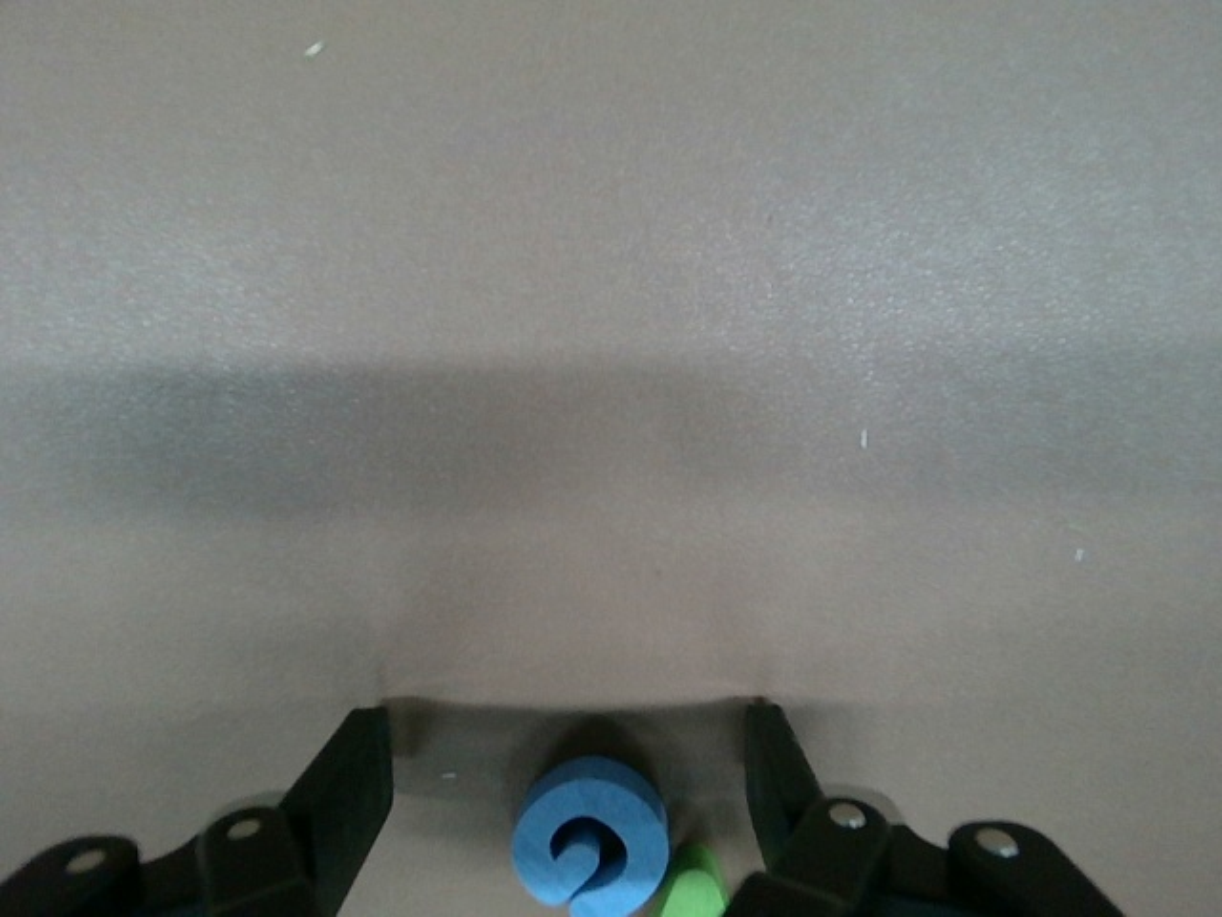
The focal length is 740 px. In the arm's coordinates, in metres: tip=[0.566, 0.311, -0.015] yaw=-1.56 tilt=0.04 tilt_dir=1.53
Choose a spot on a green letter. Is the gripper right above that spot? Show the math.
Green letter: pixel (692, 889)
Spot straight below the gripper: (566, 730)
Error right in the picture ≈ 0.026 m
Error up in the picture ≈ -0.025 m
Picture right, in the arm's axes = (cos(yaw), sin(yaw)) = (cos(-1.56), sin(-1.56)) = (0.011, -1.000)
Picture up, in the arm's axes = (-sin(yaw), cos(yaw)) = (1.000, 0.011)
Move = error right · picture right + error up · picture up = 0.026 · (0.011, -1.000) + (-0.025) · (1.000, 0.011) = (-0.025, -0.026) m
New position = tip + move = (0.566, 0.311) + (-0.025, -0.026) = (0.541, 0.285) m
Distance to move = √((-0.025)² + (-0.026)²) = 0.036 m
Lined up (within 0.02 m)? 0.036 ≥ 0.02, so no
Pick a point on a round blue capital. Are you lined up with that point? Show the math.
Round blue capital: pixel (592, 837)
Spot straight below the gripper: (566, 730)
Error right in the picture ≈ 0.006 m
Error up in the picture ≈ -0.015 m
Picture right, in the arm's axes = (cos(yaw), sin(yaw)) = (cos(-1.56), sin(-1.56)) = (0.011, -1.000)
Picture up, in the arm's axes = (-sin(yaw), cos(yaw)) = (1.000, 0.011)
Move = error right · picture right + error up · picture up = 0.006 · (0.011, -1.000) + (-0.015) · (1.000, 0.011) = (-0.015, -0.006) m
New position = tip + move = (0.566, 0.311) + (-0.015, -0.006) = (0.551, 0.305) m
Distance to move = √((-0.015)² + (-0.006)²) = 0.016 m
Lined up (within 0.02 m)? 0.016 < 0.02, so yes
